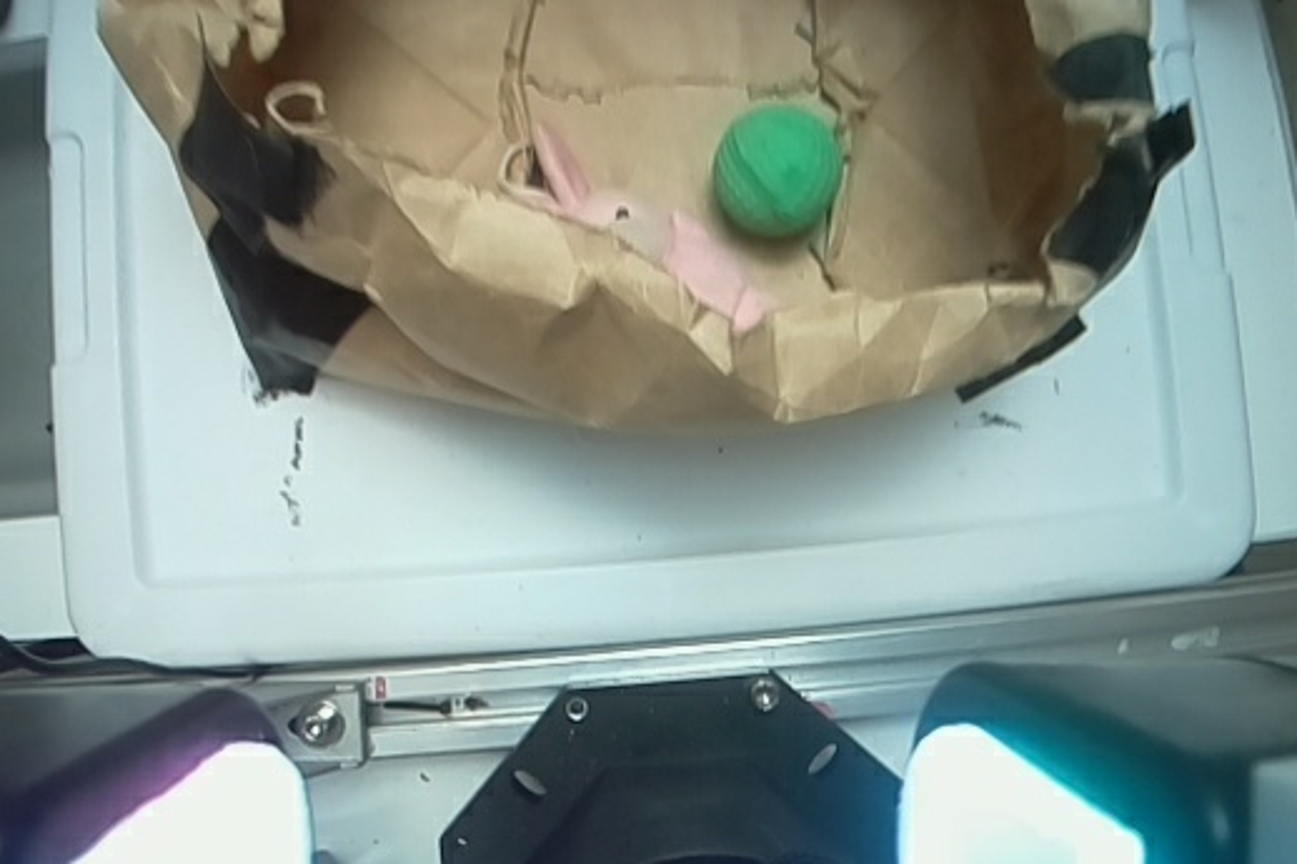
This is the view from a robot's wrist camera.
the green ball at (782,174) width estimate:
0.04 meters
which nearer the green ball at (782,174) or the paper nest at (567,336):
the paper nest
